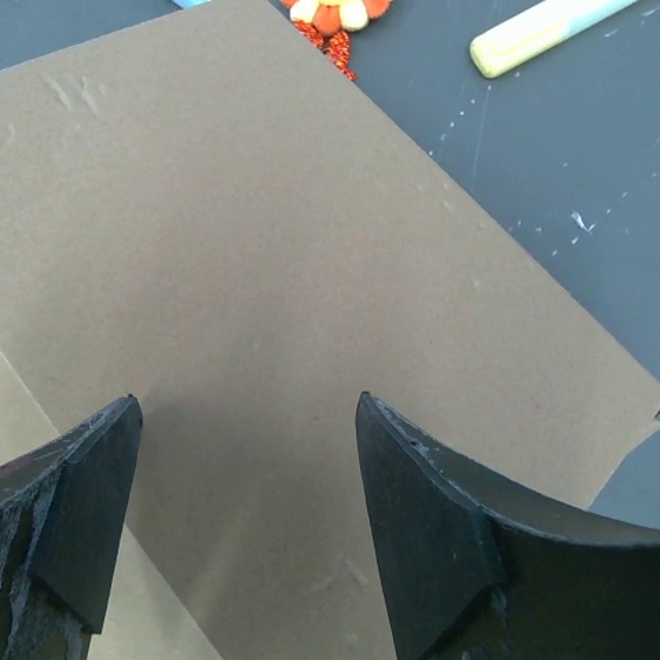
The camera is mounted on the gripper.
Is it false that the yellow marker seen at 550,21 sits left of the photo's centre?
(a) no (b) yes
b
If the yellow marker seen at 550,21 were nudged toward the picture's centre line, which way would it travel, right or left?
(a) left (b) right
a
